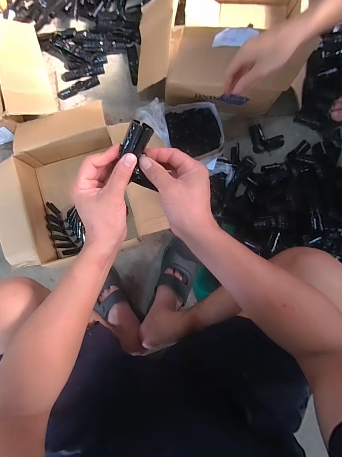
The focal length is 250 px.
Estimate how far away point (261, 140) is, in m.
0.725
